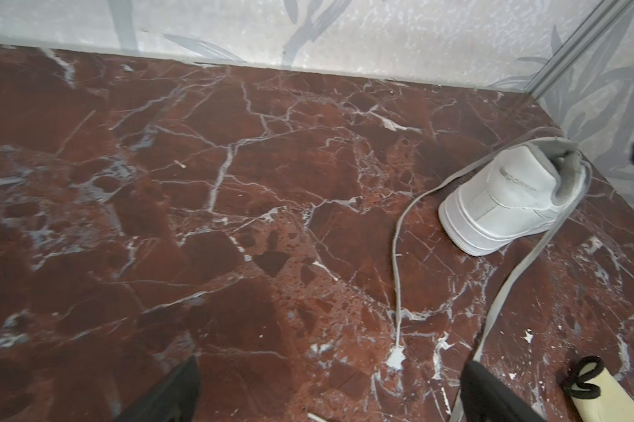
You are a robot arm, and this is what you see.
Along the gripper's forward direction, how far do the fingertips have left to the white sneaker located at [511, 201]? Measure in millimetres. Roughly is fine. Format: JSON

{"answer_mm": 177}

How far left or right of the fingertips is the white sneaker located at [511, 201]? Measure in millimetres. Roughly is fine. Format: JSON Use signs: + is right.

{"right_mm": 176}

